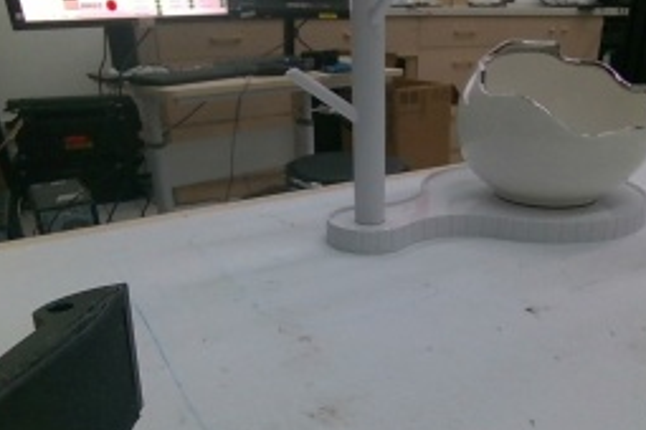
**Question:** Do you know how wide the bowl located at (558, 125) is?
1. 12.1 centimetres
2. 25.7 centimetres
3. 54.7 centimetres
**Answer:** 1

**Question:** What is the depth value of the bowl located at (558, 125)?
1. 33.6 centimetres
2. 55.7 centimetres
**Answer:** 1

